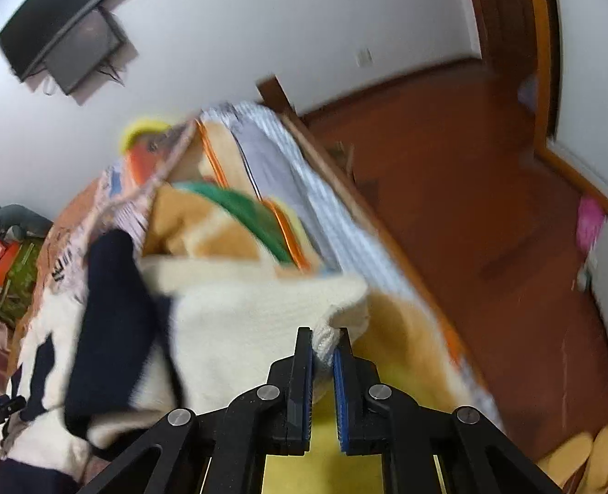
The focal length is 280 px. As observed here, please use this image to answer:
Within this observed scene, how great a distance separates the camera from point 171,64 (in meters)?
1.080

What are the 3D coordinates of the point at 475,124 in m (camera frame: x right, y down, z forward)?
(0.768, -0.578, 1.037)

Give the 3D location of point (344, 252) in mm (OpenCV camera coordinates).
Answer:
(52, 7, 367)

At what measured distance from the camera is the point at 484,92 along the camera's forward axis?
1176 mm

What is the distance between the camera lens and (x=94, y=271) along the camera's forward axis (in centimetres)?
16.8

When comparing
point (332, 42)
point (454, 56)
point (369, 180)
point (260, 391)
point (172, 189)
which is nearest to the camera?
point (260, 391)

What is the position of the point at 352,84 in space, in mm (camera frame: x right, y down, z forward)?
(268, -954, 1448)

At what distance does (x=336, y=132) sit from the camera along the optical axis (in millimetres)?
1350

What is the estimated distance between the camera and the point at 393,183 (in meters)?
0.990

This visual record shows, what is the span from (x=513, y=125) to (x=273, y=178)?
1.240 meters

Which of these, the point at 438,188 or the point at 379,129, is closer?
the point at 438,188

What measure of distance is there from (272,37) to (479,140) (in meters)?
1.096

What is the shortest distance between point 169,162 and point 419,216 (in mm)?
734

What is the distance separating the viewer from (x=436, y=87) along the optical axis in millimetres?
1344

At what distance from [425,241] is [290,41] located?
1.202 metres

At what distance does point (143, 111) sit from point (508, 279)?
1703 mm

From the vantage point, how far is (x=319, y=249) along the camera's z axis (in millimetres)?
324

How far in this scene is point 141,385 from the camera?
0.425ft

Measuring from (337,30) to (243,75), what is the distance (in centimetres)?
56.0

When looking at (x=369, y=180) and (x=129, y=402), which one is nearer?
(x=129, y=402)

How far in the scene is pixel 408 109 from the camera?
1273 mm

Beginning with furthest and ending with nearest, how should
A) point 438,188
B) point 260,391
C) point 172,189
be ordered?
point 438,188 → point 172,189 → point 260,391

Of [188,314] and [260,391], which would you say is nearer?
[260,391]
